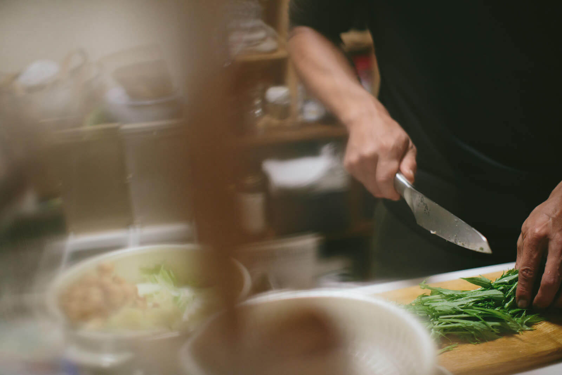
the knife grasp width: 4.2 centimetres
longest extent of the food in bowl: 17.1 centimetres
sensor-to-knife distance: 82.2 centimetres
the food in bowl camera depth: 58.8 centimetres
